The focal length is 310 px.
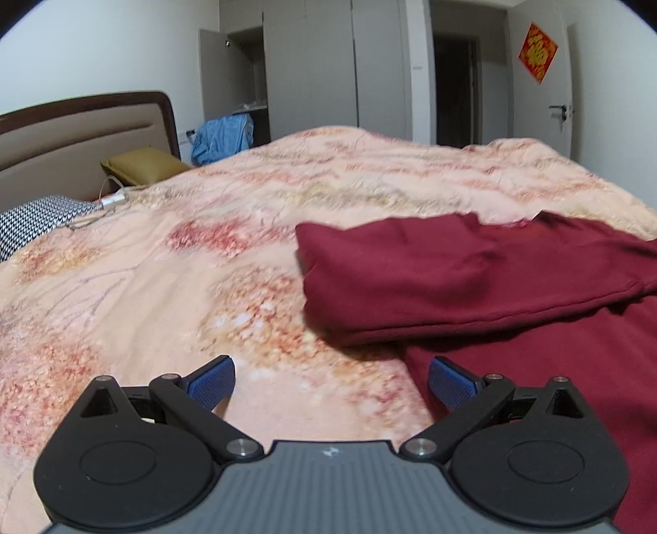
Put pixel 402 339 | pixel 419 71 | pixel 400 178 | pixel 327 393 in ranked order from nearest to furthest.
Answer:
pixel 327 393, pixel 402 339, pixel 400 178, pixel 419 71

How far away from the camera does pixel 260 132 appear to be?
2751 mm

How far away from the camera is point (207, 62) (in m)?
2.103

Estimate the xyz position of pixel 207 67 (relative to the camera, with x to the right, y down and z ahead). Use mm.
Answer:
(-1173, -2022, 2140)

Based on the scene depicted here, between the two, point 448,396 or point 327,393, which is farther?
point 327,393

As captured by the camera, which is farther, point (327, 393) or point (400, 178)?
point (400, 178)

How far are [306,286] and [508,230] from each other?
0.959ft

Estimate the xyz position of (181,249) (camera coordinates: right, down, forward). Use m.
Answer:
(-0.194, -0.045, 0.355)

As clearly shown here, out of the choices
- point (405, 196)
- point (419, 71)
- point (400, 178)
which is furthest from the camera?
point (419, 71)

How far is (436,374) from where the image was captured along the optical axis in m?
0.130

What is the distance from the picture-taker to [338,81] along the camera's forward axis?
91.36 inches

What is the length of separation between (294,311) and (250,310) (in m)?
0.032

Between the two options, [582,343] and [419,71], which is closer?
[582,343]

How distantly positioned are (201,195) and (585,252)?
2.212ft

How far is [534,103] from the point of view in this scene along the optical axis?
1.832m

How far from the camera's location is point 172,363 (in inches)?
6.59

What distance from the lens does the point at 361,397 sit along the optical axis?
0.495 feet

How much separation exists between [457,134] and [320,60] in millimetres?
2458

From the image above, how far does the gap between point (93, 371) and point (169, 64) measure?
103.03 inches

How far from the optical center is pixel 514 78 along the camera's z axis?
6.488ft

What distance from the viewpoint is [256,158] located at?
3.467 feet

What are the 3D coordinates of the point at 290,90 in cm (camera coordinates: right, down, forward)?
(-40.1, -180.6, 241.2)

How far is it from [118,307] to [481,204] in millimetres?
526
